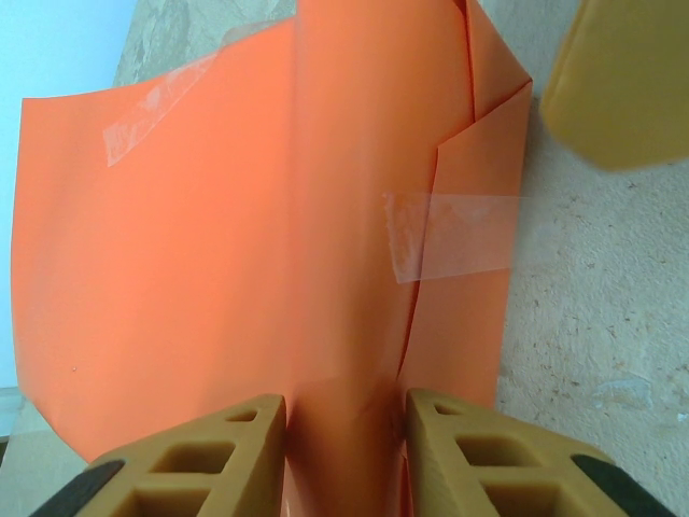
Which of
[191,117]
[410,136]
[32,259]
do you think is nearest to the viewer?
[410,136]

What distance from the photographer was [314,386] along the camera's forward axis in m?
0.083

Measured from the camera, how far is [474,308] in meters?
0.108

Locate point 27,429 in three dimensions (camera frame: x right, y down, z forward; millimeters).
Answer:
(-293, 162, 389)

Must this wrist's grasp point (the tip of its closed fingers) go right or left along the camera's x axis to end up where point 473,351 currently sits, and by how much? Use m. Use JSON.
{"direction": "right", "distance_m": 0.034}

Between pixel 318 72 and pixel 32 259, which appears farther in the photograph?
pixel 32 259

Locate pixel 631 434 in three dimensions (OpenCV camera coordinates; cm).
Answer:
(7.7, 4.7, 10.9)

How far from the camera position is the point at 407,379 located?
8.6 cm

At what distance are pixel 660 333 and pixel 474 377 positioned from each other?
50mm

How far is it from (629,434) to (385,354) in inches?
3.11

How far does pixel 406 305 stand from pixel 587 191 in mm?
80

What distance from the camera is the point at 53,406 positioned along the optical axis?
0.170 m

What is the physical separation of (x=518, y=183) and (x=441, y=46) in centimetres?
5.5

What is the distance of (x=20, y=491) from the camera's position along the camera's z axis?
373 mm

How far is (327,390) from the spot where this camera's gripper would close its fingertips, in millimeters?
16

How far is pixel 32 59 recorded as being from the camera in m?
0.389

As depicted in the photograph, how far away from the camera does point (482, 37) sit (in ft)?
0.326

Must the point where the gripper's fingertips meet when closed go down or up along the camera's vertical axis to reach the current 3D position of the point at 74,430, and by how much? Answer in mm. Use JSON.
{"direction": "down", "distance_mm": 32}

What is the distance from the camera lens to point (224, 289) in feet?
0.378

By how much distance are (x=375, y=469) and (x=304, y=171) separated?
6.1 centimetres

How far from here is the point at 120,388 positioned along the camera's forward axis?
0.140 m

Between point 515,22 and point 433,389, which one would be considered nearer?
point 433,389

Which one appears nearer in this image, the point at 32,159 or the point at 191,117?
the point at 191,117

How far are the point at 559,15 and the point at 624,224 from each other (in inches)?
2.95

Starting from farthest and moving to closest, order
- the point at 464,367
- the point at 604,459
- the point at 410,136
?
the point at 464,367
the point at 410,136
the point at 604,459

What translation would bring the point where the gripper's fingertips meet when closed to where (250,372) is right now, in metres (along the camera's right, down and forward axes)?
(-0.023, -0.005, 0.010)

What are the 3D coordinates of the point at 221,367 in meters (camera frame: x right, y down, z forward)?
(-0.032, 0.030, 0.111)
